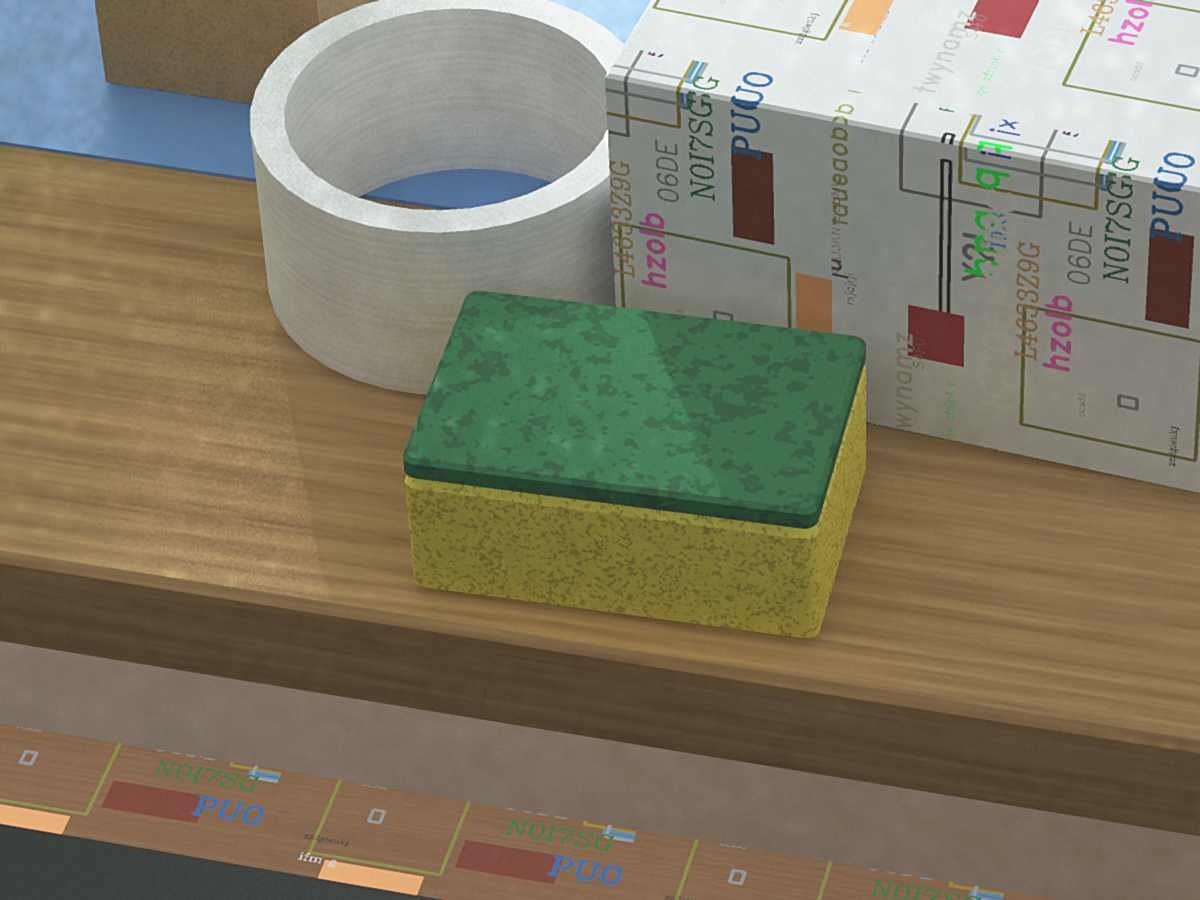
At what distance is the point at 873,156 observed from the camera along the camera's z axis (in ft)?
3.242

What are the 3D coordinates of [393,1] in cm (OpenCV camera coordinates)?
(-4.9, -10.6, 108.7)

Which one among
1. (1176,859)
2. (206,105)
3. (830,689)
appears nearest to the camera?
(830,689)

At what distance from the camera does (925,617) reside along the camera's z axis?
3.261ft

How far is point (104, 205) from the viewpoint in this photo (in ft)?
3.649

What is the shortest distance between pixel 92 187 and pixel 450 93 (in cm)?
9.2

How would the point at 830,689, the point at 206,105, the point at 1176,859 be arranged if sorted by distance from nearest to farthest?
the point at 830,689 → the point at 206,105 → the point at 1176,859

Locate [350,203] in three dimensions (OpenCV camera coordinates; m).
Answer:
(-0.056, -0.055, 1.030)

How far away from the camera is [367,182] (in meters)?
1.108

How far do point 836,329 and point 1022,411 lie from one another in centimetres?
4.5

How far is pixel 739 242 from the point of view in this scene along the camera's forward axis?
3.339 ft

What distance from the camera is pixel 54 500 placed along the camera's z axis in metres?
1.033

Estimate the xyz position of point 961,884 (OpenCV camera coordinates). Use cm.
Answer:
(17.3, 20.8, 219.8)

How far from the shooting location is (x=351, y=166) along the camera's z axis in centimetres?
110.1

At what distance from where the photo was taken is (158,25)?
3.703 feet

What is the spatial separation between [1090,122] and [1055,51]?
0.026 metres

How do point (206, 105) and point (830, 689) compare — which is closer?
point (830, 689)

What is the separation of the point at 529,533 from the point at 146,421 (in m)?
0.113

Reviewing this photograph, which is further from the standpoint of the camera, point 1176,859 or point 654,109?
point 1176,859

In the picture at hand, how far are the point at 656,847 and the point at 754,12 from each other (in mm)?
1243

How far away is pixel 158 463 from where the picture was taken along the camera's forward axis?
3.416 feet

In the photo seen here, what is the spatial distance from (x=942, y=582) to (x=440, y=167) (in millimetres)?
187
